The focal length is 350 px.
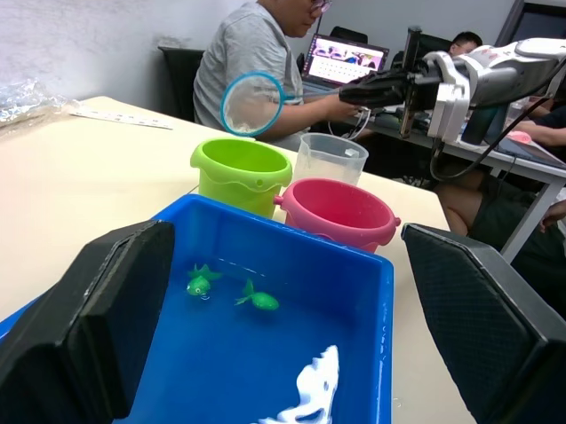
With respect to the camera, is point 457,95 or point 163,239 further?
point 457,95

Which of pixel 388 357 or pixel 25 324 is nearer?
pixel 25 324

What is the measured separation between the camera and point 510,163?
1.037m

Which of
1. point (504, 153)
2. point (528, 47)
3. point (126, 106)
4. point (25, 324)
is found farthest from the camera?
point (504, 153)

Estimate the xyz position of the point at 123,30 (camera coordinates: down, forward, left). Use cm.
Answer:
(-41.8, 79.8, 36.8)

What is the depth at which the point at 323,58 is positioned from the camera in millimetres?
1365

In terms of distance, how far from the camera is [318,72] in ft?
4.532

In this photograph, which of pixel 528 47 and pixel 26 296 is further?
pixel 528 47

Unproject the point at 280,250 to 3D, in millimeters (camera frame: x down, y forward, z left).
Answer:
(32, 293, 3)

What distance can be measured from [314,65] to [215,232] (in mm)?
1248

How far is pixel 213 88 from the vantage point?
2.957 ft

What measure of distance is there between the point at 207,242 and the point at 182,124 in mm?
475

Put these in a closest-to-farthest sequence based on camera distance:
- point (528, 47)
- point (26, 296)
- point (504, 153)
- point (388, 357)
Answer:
point (388, 357) → point (26, 296) → point (528, 47) → point (504, 153)

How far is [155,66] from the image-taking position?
0.915m

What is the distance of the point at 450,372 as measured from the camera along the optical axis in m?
0.075

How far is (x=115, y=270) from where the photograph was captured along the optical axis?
0.063 m

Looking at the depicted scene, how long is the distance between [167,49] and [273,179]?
0.701 m

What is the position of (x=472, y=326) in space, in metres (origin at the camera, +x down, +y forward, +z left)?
(0.022, 0.067, -0.036)

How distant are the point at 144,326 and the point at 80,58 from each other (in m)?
0.823

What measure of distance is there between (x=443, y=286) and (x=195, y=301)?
241 mm

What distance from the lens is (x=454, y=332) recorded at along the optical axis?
0.072m

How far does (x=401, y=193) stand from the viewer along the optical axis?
24.38 inches

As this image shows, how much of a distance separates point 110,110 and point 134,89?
21.1 centimetres
